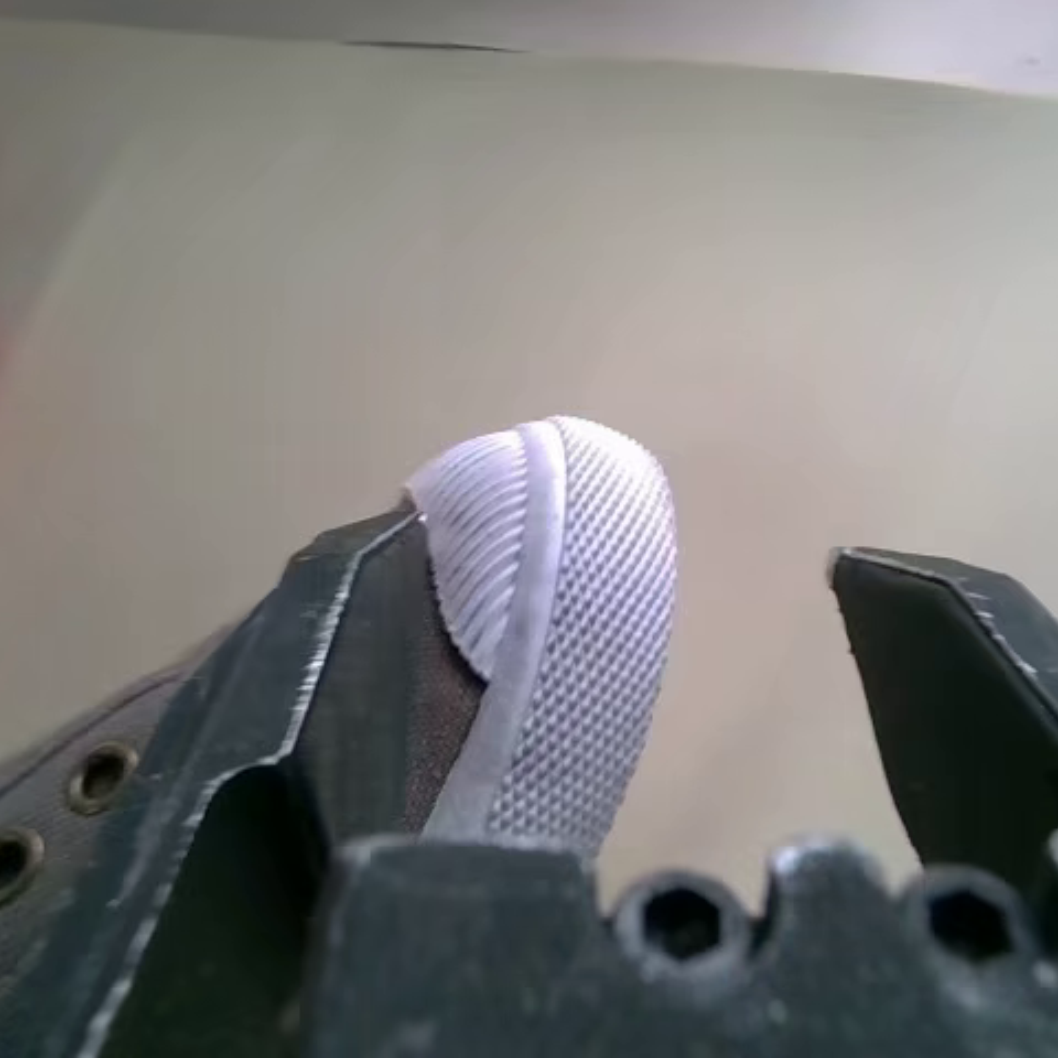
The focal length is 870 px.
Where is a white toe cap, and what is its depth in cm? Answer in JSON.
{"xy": [558, 596], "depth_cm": 9.7}
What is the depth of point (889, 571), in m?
0.09
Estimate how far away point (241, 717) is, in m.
0.06
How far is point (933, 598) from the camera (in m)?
0.08
